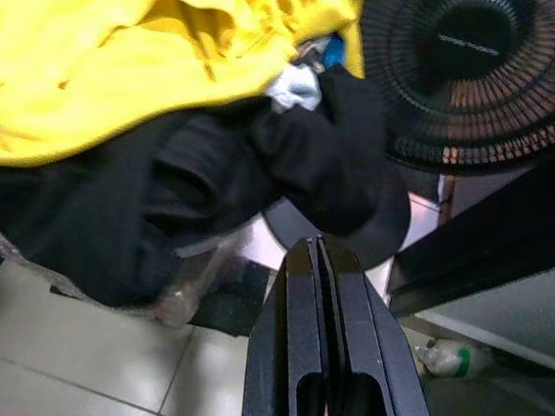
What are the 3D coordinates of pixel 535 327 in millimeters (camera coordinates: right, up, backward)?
(423, -196, -651)

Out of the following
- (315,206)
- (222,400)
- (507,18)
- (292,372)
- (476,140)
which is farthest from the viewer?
(222,400)

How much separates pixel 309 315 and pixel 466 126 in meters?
0.479

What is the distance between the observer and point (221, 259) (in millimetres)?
683

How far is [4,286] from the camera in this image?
2.165 ft

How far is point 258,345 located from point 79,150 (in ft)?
0.483

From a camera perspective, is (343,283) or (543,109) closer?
(343,283)

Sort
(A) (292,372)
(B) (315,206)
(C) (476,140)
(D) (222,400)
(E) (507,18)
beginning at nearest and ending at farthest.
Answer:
(A) (292,372) → (B) (315,206) → (E) (507,18) → (C) (476,140) → (D) (222,400)

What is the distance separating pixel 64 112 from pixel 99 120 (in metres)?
0.017

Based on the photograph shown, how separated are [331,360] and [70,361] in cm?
70.6

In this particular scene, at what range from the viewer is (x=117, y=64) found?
20.2cm

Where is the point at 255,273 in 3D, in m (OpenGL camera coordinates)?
(-0.042, -0.126, -0.764)

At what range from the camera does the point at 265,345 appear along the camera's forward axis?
76 mm

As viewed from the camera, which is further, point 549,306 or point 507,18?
point 549,306

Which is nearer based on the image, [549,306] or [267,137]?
[267,137]

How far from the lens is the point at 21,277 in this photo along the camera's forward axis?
0.671 m

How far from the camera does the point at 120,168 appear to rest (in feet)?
0.609

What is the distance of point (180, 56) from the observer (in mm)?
221

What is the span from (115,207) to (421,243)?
663 millimetres

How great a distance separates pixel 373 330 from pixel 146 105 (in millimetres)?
158

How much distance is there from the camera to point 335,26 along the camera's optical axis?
0.867 feet

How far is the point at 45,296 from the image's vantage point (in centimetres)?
66.6

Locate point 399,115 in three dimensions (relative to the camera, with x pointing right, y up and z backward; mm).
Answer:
(153, 116, -494)
